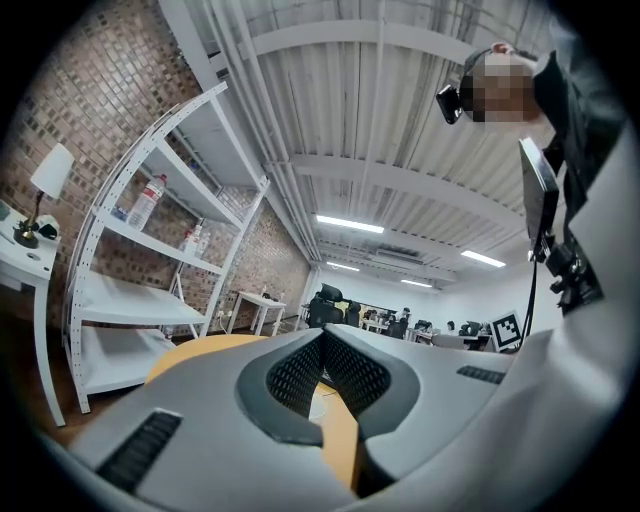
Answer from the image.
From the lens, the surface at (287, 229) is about 3.23 metres away.
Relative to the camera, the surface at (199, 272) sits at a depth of 1.39 metres.
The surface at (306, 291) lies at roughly 5.05 metres from the camera.
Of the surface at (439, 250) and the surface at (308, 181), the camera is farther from the surface at (439, 250).
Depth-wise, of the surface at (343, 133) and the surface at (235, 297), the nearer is the surface at (343, 133).
